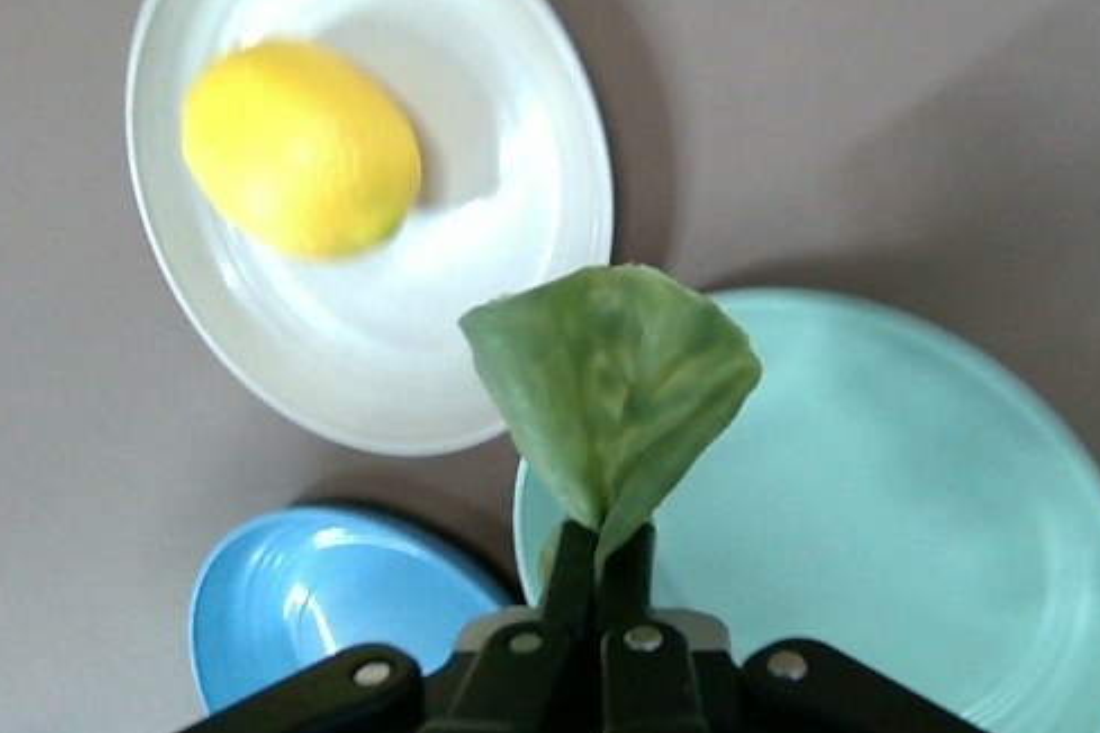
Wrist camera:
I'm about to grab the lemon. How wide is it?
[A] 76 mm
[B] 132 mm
[A] 76 mm
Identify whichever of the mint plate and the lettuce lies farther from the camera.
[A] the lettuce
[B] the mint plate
[B] the mint plate
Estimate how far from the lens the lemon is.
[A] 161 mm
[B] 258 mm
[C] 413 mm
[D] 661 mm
[B] 258 mm
